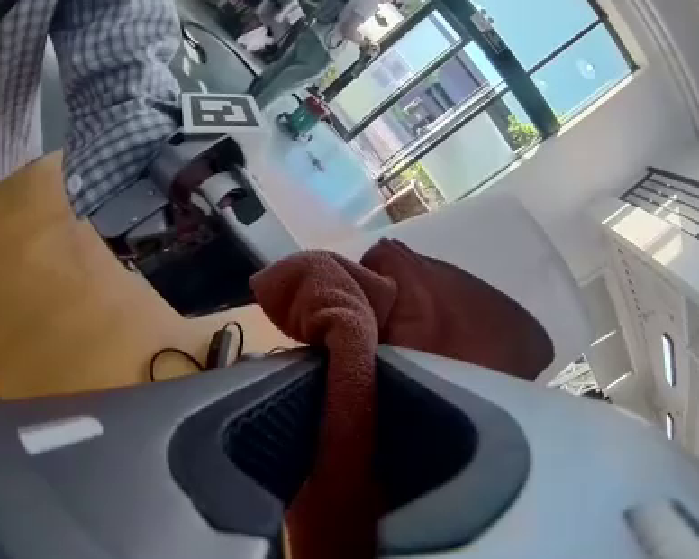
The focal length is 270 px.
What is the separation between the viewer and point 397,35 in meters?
2.685

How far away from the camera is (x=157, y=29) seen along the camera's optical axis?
131 mm

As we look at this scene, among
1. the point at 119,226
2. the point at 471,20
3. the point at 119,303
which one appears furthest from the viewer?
the point at 471,20

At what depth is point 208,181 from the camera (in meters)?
0.164

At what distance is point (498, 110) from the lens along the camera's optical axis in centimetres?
282.3

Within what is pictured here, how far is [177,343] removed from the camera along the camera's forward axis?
0.988 feet

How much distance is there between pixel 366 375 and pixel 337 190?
2816mm

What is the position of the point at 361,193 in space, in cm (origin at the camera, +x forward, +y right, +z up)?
(320.8, 14.1, 104.6)

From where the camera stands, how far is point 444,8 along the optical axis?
7.556ft

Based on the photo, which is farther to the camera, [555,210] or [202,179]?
[555,210]

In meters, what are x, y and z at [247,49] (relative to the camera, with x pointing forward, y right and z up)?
(2.658, -1.421, 2.961)

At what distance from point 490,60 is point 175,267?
412.2cm

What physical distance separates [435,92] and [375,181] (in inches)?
60.47

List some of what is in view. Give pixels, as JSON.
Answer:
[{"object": "cloth", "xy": [382, 303]}]

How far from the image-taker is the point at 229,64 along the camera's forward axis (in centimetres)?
216.1

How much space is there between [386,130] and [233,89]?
2.227m

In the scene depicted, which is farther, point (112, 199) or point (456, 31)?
point (456, 31)

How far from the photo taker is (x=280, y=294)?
0.117m
